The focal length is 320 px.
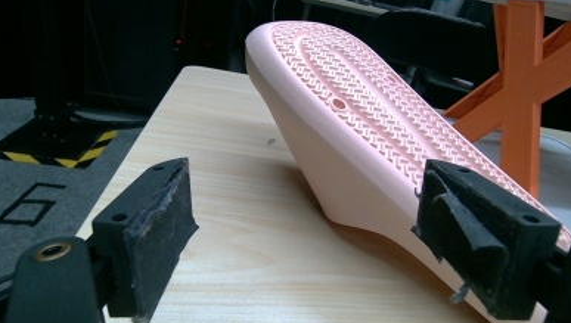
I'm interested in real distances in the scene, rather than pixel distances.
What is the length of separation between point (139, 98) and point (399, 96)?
1423mm

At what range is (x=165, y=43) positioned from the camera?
4.352ft

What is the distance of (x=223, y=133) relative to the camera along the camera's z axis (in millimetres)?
293

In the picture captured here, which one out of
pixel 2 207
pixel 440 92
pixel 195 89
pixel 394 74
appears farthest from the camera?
pixel 440 92

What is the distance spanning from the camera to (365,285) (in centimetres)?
17.2

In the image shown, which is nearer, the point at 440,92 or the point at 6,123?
the point at 6,123

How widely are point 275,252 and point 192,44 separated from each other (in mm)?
1738

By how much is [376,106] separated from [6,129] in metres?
1.516

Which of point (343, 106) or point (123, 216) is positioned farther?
point (343, 106)

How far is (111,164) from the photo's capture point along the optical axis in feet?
3.810

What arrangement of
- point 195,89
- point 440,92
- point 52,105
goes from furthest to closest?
point 440,92 → point 52,105 → point 195,89

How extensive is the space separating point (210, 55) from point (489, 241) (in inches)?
72.09

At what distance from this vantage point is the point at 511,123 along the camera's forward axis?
0.286 m

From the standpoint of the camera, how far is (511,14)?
30.1 centimetres

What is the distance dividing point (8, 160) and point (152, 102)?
57.0 cm

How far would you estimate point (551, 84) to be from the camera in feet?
0.850

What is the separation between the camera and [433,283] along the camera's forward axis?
18.4cm

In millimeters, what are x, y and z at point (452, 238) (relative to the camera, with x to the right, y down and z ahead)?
(42, 19, 81)

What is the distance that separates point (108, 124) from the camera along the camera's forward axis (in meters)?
1.346

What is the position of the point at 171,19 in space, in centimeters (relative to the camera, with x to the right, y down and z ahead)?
(-46.2, -57.7, 129.0)

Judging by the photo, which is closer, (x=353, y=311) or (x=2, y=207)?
(x=353, y=311)

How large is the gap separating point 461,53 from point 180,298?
1130mm

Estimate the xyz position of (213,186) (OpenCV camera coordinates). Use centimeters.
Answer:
(-5.0, 1.7, 22.0)
